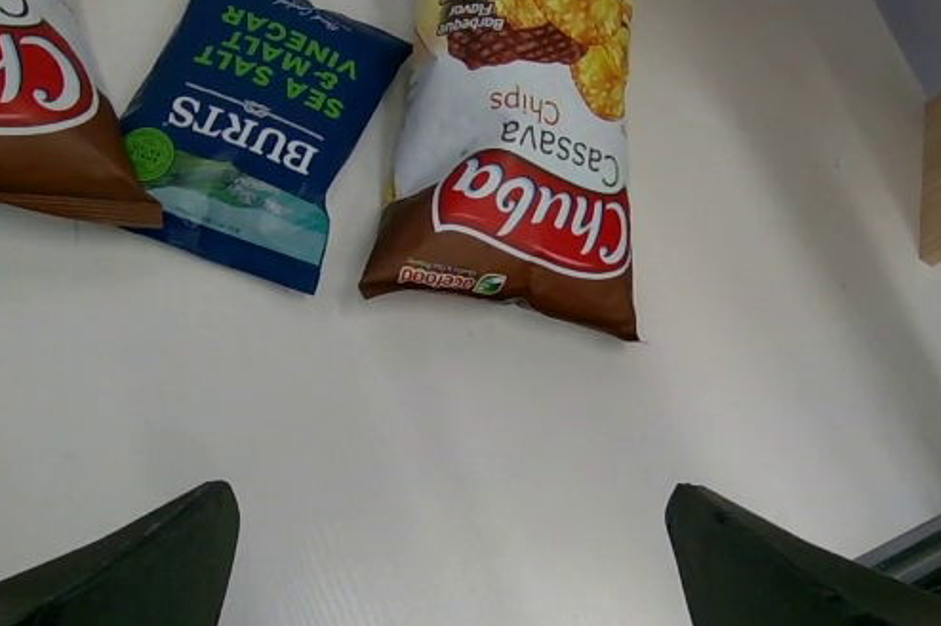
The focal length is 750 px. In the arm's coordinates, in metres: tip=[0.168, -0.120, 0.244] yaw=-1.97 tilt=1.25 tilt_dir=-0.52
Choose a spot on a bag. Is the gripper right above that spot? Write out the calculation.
Bag: at (260, 97)
Going straight down, the gripper lands at: (287, 609)
Gap right in the picture ≈ -0.046 m
Gap up in the picture ≈ 0.266 m
Picture right, in the arm's axes = (cos(yaw), sin(yaw)) = (cos(-1.97), sin(-1.97)) = (-0.389, -0.921)
Picture up, in the arm's axes = (-sin(yaw), cos(yaw)) = (0.921, -0.389)
Move = gap right · picture right + gap up · picture up = -0.046 · (-0.389, -0.921) + 0.266 · (0.921, -0.389) = (0.263, -0.061) m
New position = tip + move = (0.168, -0.120) + (0.263, -0.061) = (0.431, -0.181) m
Length of the move = √(0.263² + (-0.061)²) = 0.270 m
Lined up (within 0.02 m)? 0.270 ≥ 0.02, so no
